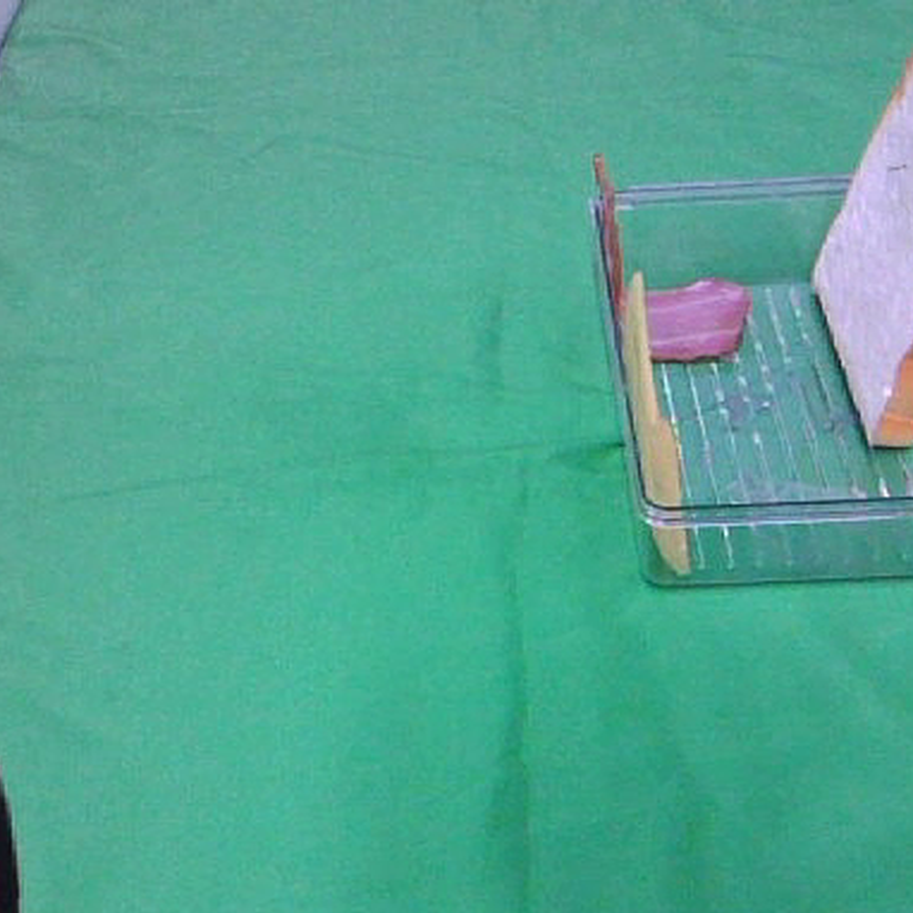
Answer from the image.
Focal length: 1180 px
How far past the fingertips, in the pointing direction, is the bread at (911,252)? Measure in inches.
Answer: About 13.7 inches, forward only.
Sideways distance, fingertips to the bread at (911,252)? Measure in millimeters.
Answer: About 167 millimeters to the right.
